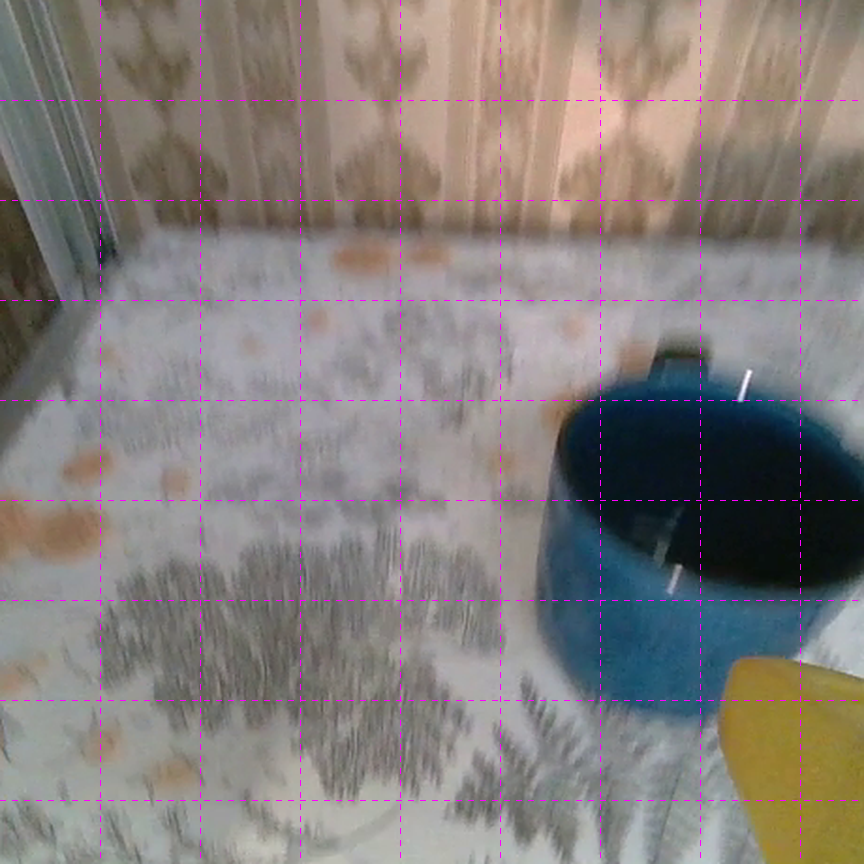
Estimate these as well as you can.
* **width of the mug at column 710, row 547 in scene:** 11.1 centimeters
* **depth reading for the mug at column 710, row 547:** 25.8 centimeters
